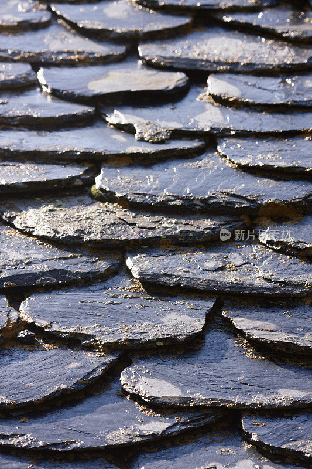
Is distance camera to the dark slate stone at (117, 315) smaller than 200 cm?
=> yep
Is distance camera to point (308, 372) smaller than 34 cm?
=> nope
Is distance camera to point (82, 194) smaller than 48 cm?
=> nope
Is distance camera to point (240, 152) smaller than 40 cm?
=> nope
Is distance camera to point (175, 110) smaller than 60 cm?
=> nope
